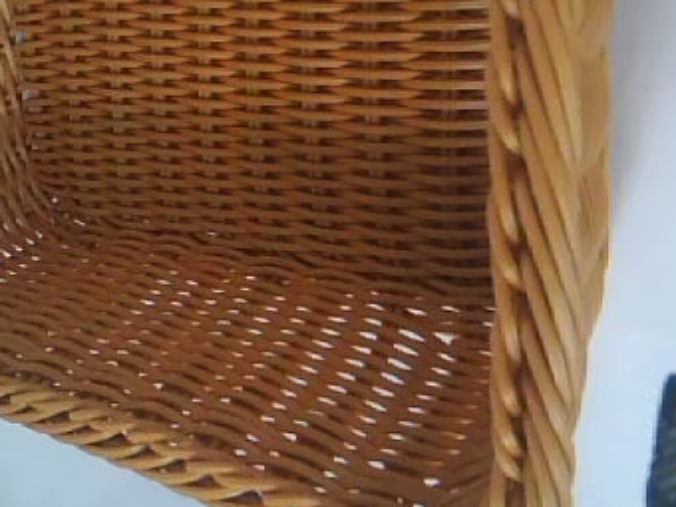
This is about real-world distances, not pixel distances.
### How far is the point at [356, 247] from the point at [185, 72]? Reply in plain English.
A straight line from the point at [356, 247] to the point at [185, 72] would be 0.082 meters long.

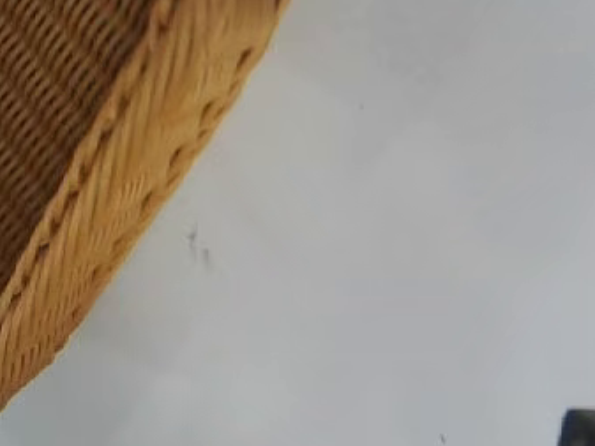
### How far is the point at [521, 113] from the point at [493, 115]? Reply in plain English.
A straight line from the point at [521, 113] to the point at [493, 115] would be 0.008 meters long.

